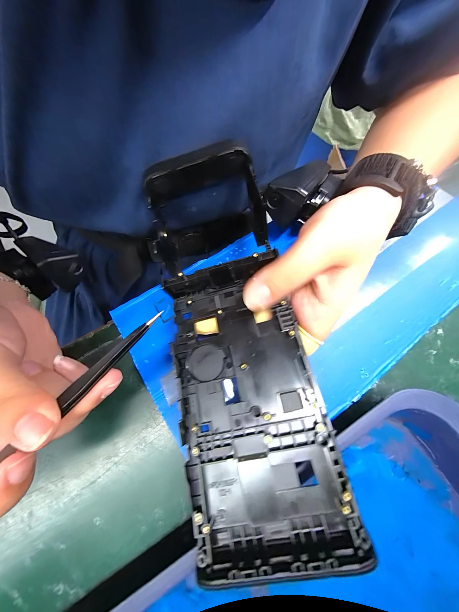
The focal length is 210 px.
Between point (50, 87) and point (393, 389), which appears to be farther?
point (393, 389)

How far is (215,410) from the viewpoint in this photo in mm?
115

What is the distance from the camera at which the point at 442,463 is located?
0.135 metres

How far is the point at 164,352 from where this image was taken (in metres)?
0.146

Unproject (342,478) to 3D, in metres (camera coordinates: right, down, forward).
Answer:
(0.051, 0.077, 0.093)

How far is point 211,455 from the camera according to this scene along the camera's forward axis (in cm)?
10.6

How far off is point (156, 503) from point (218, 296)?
13.5cm

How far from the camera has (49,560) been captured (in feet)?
0.389

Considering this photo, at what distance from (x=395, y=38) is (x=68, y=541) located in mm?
385

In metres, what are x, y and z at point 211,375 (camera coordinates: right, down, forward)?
(-0.011, 0.041, 0.123)

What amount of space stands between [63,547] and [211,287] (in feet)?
0.579

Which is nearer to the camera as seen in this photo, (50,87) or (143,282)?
(50,87)

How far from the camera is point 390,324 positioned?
0.167 m

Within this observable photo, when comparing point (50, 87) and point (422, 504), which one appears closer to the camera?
point (50, 87)

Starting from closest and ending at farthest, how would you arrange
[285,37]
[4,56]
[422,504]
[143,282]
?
[4,56] → [285,37] → [422,504] → [143,282]

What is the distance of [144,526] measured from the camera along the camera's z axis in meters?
0.125

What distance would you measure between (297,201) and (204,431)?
0.161 metres

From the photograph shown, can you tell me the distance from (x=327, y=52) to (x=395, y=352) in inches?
7.96

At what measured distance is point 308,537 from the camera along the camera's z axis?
0.299ft

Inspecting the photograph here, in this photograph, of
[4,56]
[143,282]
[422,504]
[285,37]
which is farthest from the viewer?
[143,282]

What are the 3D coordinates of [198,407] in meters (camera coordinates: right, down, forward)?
(-0.018, 0.057, 0.117)

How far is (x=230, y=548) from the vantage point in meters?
0.095

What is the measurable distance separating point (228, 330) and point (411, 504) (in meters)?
0.165
